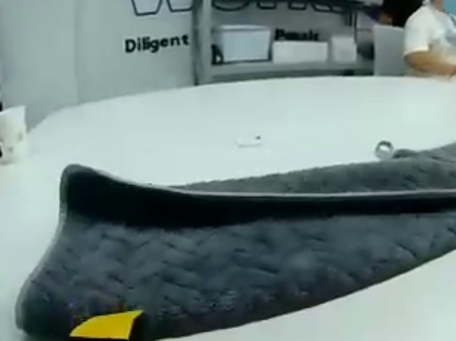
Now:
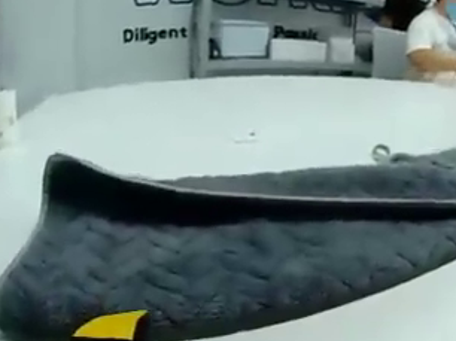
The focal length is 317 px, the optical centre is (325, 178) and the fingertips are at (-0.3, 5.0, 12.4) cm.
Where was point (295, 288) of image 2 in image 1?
[302, 281]
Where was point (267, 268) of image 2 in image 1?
[276, 263]
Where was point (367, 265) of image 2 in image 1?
[370, 257]
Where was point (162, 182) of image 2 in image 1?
[175, 187]
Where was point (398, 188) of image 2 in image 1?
[400, 182]
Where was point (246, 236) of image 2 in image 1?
[256, 234]
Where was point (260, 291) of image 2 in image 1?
[269, 284]
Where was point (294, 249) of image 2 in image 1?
[301, 244]
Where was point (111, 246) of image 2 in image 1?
[126, 250]
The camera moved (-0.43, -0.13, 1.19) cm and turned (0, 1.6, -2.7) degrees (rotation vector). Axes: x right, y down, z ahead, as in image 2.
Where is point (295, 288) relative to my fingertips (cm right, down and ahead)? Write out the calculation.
In image 1: (302, 281)
Lens distortion: small
With the camera's turn undone = (302, 281) rotated by (0, -1.6, 2.7) degrees = (288, 280)
Disparity in y = 280 - 288 = -8 px, too small to triangulate
Depth ~ 16.5 cm
Right of the camera ~ -1.6 cm
Down from the camera ~ 6.0 cm
Offset = (right, down, depth) - fingertips = (-1.6, 6.0, 16.5) - (-0.3, 5.0, 12.4) = (-1.3, 1.0, 4.1) cm
Would closing now pinch that exact spot? no
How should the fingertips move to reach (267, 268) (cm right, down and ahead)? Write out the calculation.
In image 1: (276, 263)
Lens distortion: small
With the camera's turn undone = (276, 263) rotated by (0, -1.6, 2.7) degrees = (263, 261)
Disparity in y = 261 - 268 = -7 px, too small to triangulate
Depth ~ 17.6 cm
Right of the camera ~ -3.4 cm
Down from the camera ~ 5.2 cm
Offset = (right, down, depth) - fingertips = (-3.4, 5.2, 17.6) - (-0.3, 5.0, 12.4) = (-3.1, 0.2, 5.2) cm
Would closing now pinch that exact spot? no
